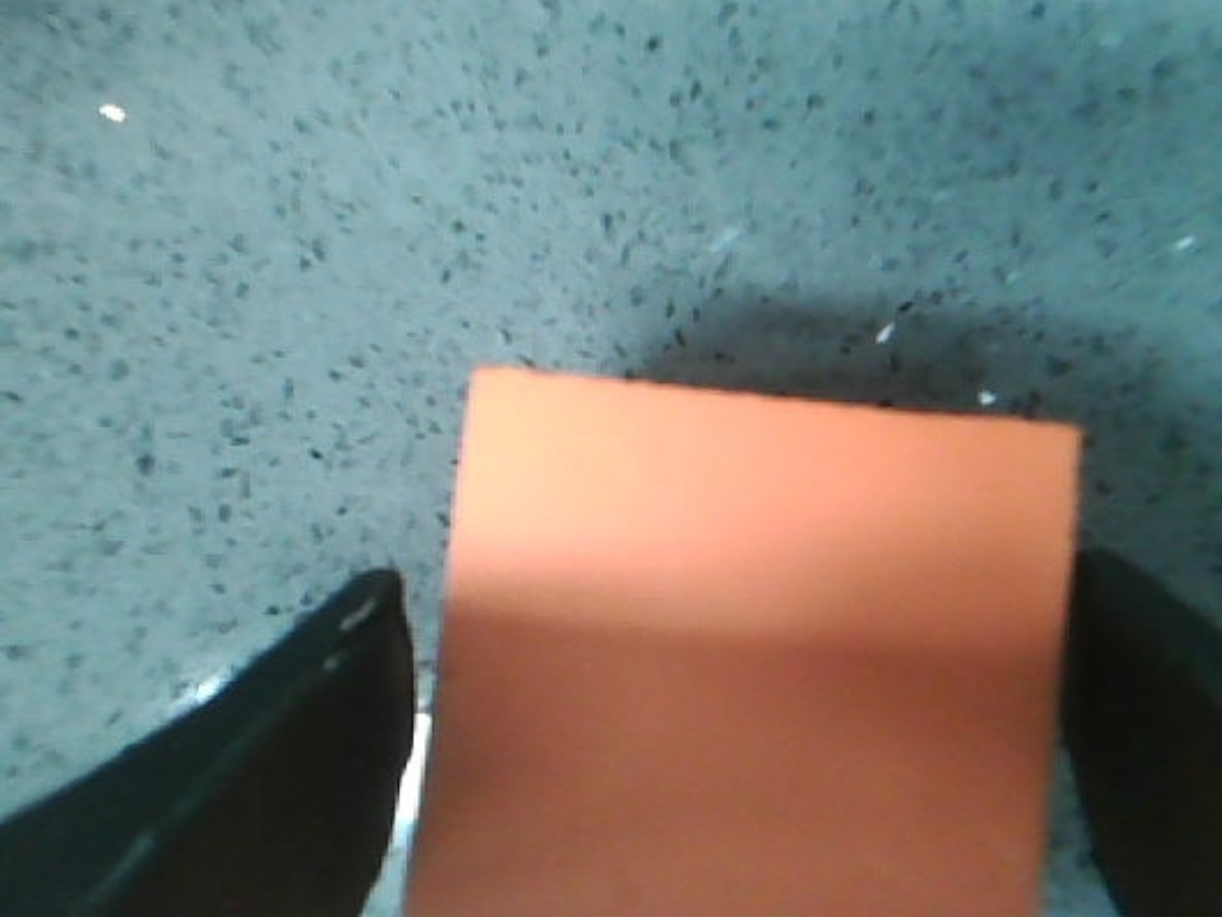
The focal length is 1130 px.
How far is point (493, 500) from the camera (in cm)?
11.1
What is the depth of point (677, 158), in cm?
17.7
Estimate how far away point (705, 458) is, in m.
0.11
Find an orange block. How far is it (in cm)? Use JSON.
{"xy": [751, 629], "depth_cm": 10.8}
